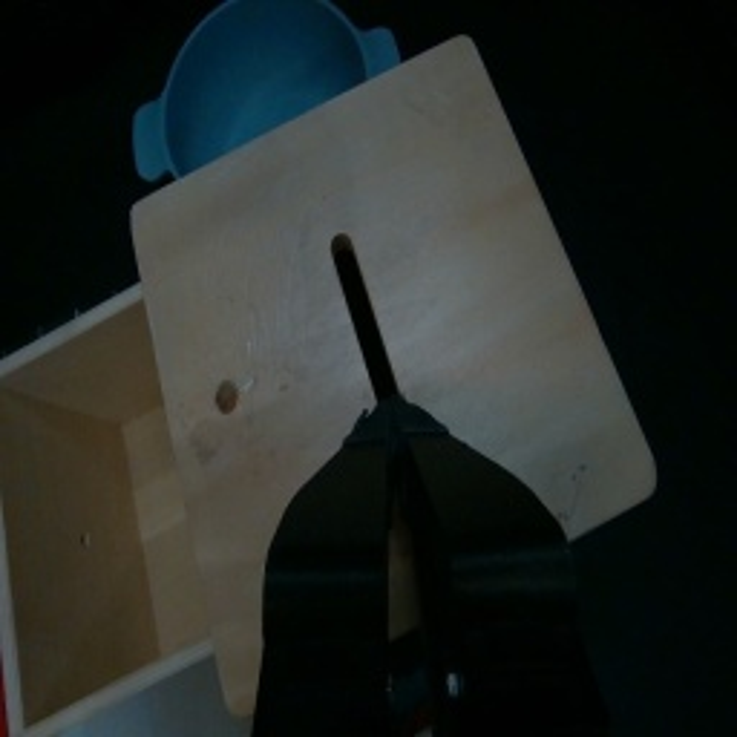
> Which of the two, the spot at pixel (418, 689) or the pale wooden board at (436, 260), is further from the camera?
spot at pixel (418, 689)
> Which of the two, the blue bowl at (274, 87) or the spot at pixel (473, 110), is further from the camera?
blue bowl at (274, 87)
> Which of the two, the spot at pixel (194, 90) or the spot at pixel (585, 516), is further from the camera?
spot at pixel (194, 90)
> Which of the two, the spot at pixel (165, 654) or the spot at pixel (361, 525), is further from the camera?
spot at pixel (165, 654)
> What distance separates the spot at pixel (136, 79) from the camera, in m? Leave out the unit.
0.325
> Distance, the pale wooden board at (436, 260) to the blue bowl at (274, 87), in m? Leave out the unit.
0.191
